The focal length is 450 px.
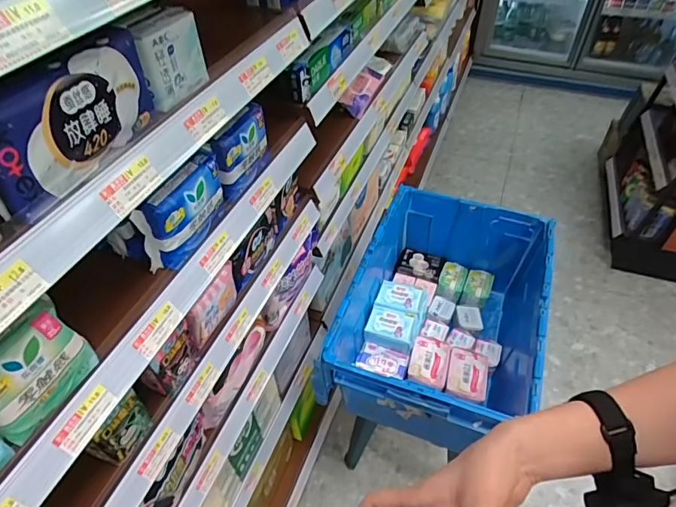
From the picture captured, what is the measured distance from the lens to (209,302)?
2.108ft

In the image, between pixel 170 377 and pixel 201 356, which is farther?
pixel 201 356

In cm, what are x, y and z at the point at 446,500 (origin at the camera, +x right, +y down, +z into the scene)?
(8.6, 19.5, 35.2)

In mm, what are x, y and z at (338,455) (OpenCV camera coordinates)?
(1, 656, 1451)

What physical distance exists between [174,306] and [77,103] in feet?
0.843

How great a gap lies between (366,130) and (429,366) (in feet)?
1.906

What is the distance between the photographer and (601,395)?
40.9 centimetres

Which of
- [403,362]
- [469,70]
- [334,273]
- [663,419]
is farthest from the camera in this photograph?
[469,70]

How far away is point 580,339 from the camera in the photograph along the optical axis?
5.522 feet

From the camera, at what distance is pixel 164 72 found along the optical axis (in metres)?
0.460

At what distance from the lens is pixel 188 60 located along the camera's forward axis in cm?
48.4

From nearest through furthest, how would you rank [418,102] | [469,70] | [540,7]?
[418,102], [540,7], [469,70]

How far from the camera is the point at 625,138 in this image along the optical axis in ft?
6.471

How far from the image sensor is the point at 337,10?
0.778 meters

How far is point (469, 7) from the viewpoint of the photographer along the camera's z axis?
6.171ft

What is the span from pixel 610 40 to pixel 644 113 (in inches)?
25.73

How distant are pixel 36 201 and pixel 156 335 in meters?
0.213

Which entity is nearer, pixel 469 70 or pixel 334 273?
pixel 334 273

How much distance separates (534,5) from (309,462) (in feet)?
7.183

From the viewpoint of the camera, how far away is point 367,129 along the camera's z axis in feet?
3.576

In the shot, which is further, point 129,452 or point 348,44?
point 348,44

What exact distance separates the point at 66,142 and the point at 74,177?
0.111ft

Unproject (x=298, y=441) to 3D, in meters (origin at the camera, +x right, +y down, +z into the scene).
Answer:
(-0.116, 0.551, 1.311)
